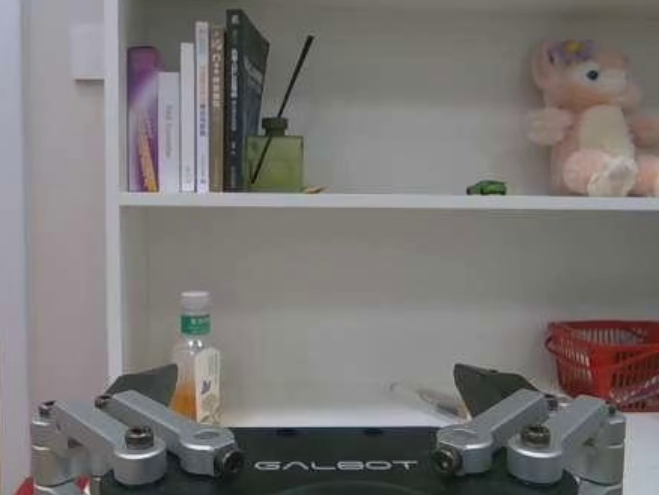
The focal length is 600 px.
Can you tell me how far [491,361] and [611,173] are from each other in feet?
1.345

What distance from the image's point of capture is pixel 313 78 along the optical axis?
1024mm

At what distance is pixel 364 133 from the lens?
1.046m

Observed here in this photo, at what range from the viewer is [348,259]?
3.478ft

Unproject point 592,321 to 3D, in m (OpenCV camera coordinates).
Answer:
(0.483, 0.136, 1.133)

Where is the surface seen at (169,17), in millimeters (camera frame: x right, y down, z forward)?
(-269, -386, 970)

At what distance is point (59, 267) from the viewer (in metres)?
0.993

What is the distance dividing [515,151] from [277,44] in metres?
0.464

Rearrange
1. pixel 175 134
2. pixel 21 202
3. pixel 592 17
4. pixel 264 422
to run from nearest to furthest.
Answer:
1. pixel 175 134
2. pixel 264 422
3. pixel 21 202
4. pixel 592 17

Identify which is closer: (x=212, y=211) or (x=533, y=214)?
(x=212, y=211)

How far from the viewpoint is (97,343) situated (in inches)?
39.96

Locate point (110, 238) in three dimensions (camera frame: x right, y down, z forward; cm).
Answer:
(-28.9, -1.2, 76.2)

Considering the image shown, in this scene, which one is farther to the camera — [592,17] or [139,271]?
[592,17]

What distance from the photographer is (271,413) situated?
3.079 feet

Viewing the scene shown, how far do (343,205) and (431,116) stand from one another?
0.346 metres

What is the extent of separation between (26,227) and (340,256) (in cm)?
54.4

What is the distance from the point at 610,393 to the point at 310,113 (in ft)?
2.174

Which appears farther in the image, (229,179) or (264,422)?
(264,422)

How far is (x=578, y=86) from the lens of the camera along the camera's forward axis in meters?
0.999

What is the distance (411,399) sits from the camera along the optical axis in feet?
3.278

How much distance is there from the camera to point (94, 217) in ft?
3.257

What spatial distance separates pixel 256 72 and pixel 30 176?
0.423 meters

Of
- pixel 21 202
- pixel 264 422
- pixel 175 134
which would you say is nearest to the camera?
pixel 175 134
